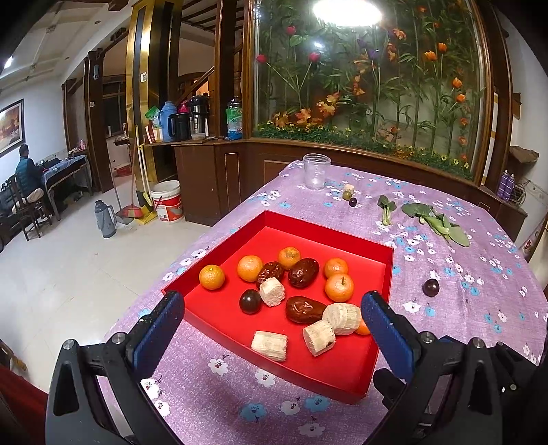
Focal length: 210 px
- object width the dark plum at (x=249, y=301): 26 millimetres
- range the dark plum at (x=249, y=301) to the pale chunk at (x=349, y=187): 440 millimetres
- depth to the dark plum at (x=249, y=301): 225 millimetres
